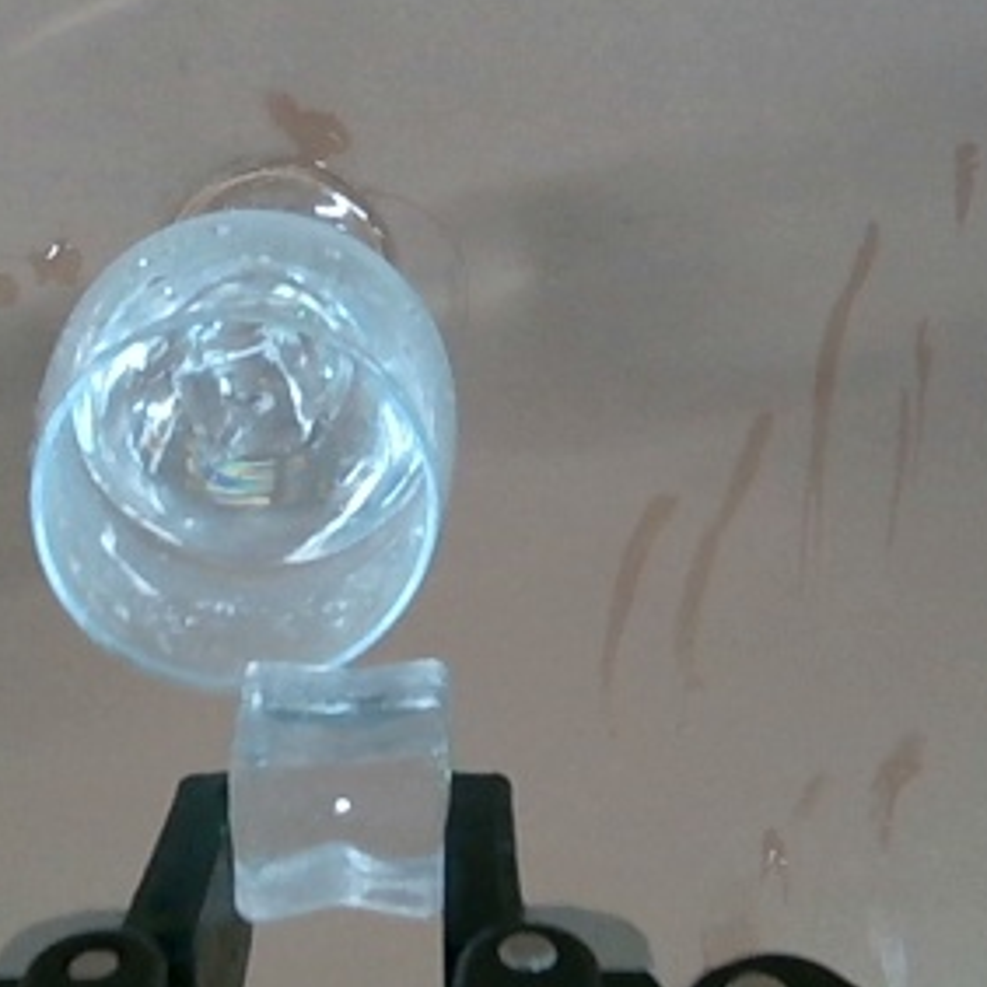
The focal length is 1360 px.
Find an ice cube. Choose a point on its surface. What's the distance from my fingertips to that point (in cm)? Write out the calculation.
Where the fingertips would meet: pixel (342, 848), depth ≈ 16.4 cm
Ice cube: pixel (341, 789), depth ≈ 14.7 cm
Ahead = object depth − fingertip depth = 14.7 − 16.4 = -1.7 cm
Right of the fingertips ≈ 0.1 cm
Down from the fingertips ≈ -1.3 cm
Distance = √(ahead² + right² + down²) = √((-1.7)² + 0.1² + (-1.3)²) = 2.1 cm
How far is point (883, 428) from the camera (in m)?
0.42
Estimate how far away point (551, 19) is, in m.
0.39
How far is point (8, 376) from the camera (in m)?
0.40
